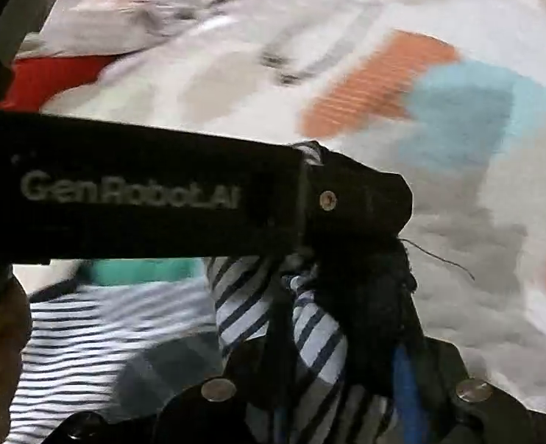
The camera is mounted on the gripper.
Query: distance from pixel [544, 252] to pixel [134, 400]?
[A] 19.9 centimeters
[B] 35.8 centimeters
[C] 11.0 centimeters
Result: A
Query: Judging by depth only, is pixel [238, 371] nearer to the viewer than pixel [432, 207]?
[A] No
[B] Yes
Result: B
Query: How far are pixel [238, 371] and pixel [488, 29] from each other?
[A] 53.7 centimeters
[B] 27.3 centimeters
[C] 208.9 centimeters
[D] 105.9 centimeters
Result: B
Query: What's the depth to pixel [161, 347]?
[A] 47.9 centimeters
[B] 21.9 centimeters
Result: B
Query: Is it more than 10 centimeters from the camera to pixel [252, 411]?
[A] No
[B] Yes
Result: A
